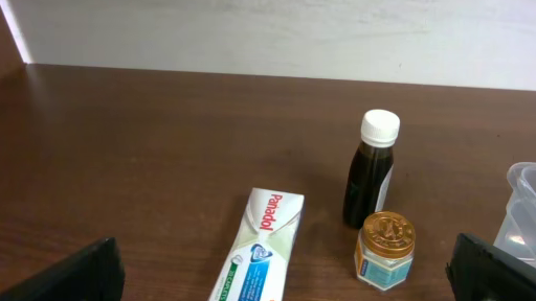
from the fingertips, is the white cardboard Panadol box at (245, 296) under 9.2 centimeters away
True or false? false
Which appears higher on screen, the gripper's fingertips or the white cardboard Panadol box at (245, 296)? the gripper's fingertips
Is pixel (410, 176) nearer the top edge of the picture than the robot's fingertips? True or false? true
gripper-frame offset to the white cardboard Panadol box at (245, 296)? 3.0 centimeters left; 13.3 centimeters down; 9.0 centimeters forward
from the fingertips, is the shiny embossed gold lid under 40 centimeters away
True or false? true
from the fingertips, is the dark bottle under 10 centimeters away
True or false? false
